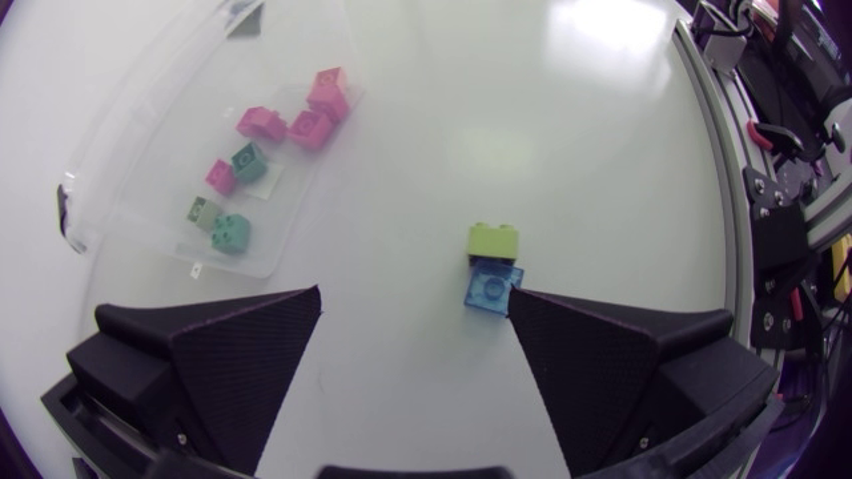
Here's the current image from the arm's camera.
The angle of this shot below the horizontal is 69 deg.
